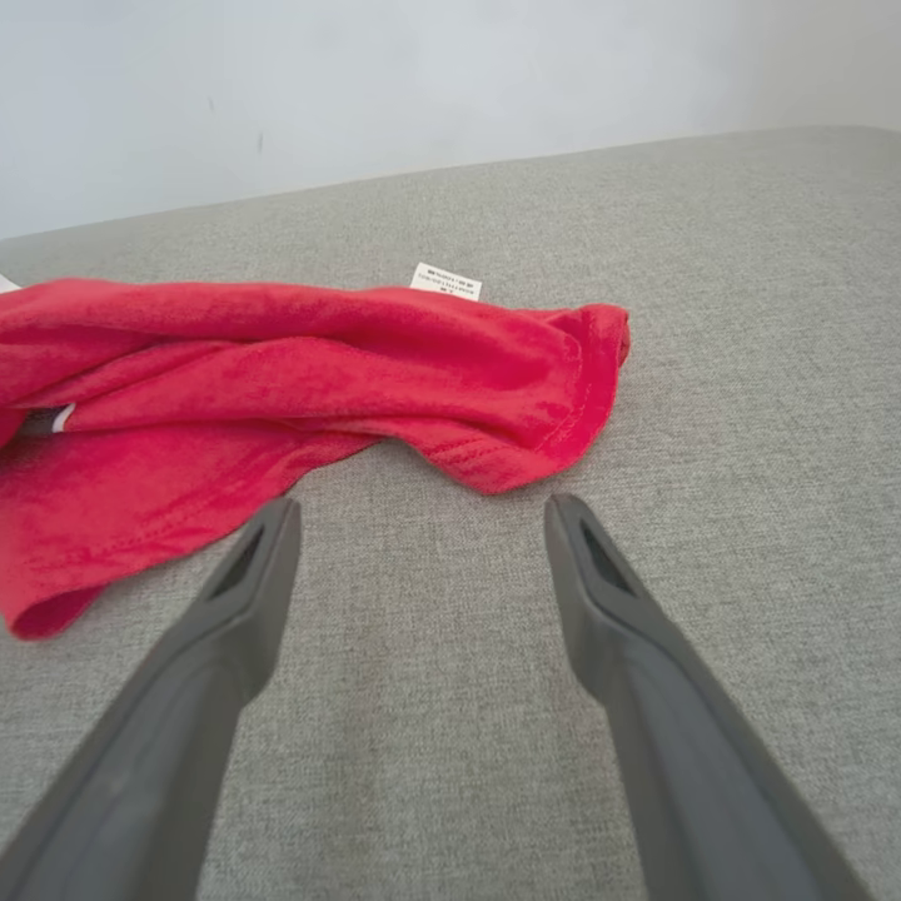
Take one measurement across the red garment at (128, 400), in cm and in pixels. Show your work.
Physical size ≈ 8.5 cm
Endpoints: (121, 285), (139, 569)
Size in the image = √((139 − 121)² + (569 − 285)²) = 285 px
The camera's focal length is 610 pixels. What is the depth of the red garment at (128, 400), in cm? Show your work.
Depth = focal length × physical size / size in the image = 610 × 8.5 / 285 = 18.2 cm
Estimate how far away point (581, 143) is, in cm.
56.5
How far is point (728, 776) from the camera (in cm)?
6.2
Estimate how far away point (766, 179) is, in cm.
32.7
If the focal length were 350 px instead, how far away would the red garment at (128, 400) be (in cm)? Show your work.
Depth = focal length × physical size / size in the image = 350 × 8.5 / 285 = 10.4 cm
